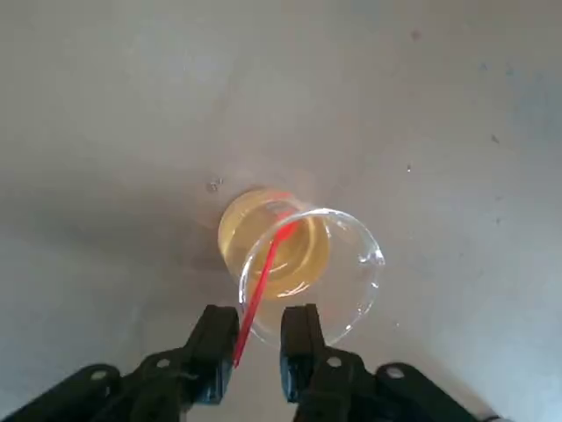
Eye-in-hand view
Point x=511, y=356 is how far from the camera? About 39 cm
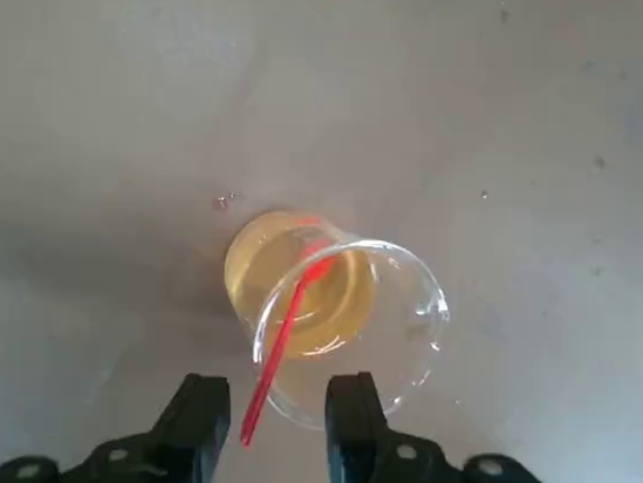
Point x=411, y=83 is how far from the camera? About 26 cm
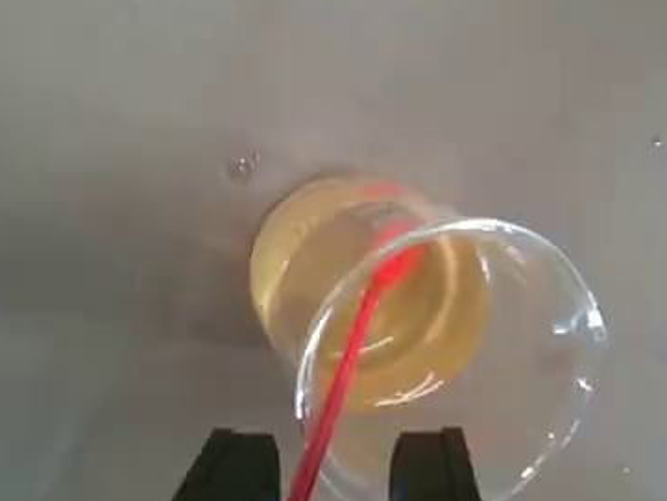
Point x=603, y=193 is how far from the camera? About 28 cm
